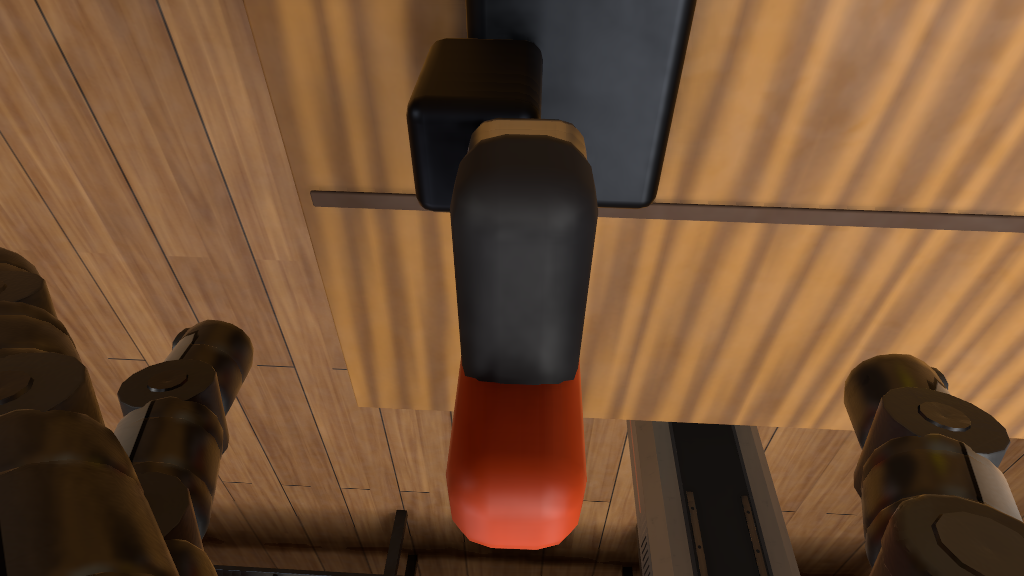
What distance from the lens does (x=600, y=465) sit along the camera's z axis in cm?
217.5

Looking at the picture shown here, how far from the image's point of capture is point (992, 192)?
357 millimetres

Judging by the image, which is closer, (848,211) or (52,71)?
(848,211)

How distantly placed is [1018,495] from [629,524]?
1.407 m

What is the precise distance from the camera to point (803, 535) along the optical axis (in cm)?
246.0

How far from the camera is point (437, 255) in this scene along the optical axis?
16.30 inches

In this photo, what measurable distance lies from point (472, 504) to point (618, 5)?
214 mm

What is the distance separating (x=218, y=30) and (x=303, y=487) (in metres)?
1.821

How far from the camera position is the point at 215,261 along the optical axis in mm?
1585

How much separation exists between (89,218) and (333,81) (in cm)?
152.4

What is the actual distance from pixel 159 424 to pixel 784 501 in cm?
257.2

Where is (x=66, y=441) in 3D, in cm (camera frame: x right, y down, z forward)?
(-4.5, 1.6, 6.0)

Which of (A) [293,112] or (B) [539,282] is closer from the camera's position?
(B) [539,282]

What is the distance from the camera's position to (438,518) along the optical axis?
2527mm

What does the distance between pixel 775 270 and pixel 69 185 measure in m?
1.638

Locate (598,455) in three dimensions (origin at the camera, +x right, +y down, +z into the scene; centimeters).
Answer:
(30.9, 59.9, 213.0)

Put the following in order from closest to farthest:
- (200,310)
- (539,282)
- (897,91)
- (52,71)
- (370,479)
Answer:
1. (539,282)
2. (897,91)
3. (52,71)
4. (200,310)
5. (370,479)

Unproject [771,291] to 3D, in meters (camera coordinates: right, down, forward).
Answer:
(0.183, 0.002, 0.421)

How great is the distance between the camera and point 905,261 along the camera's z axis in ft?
1.300

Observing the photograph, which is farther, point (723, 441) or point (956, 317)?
point (723, 441)

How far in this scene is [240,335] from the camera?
0.432 feet

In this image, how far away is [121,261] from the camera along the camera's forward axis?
5.257 ft

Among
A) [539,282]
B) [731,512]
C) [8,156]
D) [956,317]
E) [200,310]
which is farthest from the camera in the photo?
[200,310]
